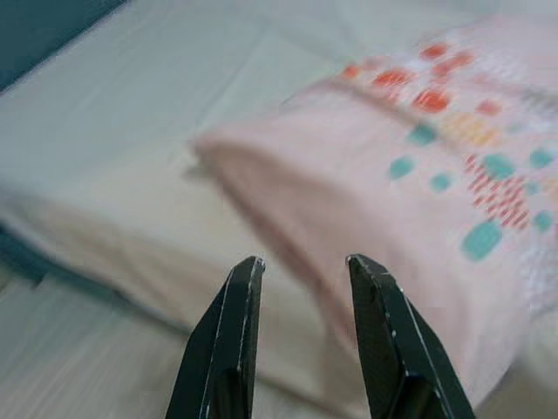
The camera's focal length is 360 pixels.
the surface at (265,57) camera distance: 0.663 m
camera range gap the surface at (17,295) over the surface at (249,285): 0.804 m
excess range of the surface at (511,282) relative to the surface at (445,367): 0.193 m
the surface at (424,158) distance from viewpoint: 0.310 m
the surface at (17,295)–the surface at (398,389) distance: 1.087 m
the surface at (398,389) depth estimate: 0.071 m
